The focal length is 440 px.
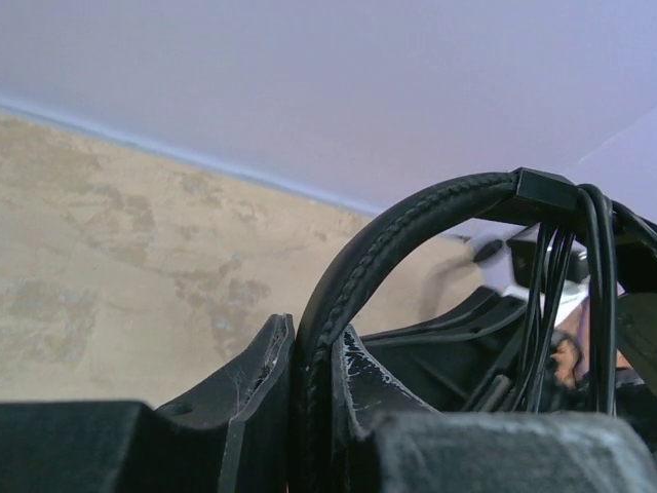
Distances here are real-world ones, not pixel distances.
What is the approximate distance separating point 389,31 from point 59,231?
445mm

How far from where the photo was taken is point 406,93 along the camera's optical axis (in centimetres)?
62.1

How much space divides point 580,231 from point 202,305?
1.497 feet

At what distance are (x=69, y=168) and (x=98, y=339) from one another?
21.8 cm

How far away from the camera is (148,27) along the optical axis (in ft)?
1.60

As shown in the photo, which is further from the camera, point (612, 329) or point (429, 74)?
point (429, 74)

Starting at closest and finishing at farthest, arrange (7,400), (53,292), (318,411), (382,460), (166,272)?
(382,460)
(318,411)
(7,400)
(53,292)
(166,272)

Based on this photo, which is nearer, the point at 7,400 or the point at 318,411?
the point at 318,411

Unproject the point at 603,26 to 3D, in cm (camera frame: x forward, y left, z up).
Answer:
(57.6, -36.6, 29.3)

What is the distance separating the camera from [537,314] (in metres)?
0.16

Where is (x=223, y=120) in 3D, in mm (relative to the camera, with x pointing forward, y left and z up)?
(613, 145, 174)

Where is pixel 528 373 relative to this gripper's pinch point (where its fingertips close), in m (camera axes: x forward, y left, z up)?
(0.008, -0.077, -0.019)

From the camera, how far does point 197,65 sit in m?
0.54

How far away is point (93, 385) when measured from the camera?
16.53 inches

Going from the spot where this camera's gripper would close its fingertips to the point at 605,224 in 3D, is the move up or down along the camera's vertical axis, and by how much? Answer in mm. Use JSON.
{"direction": "up", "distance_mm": 33}

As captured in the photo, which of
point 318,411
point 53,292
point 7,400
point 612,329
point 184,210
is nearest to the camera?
point 318,411

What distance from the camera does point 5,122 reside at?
51.5 centimetres

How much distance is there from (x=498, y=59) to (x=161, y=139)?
0.48 meters

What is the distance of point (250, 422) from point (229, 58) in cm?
54.4

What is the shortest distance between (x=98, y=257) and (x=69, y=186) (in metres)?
0.10

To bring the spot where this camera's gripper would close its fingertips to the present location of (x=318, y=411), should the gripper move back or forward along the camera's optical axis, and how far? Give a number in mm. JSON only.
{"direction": "back", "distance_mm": 47}

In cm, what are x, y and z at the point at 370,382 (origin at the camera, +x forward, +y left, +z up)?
(8.7, -0.8, -2.7)

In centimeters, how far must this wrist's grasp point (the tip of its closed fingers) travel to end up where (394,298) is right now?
59.4

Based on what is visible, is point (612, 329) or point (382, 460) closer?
point (382, 460)

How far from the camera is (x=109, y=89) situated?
54.8 centimetres

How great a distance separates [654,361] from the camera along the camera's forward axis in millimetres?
173

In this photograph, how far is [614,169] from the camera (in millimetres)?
763
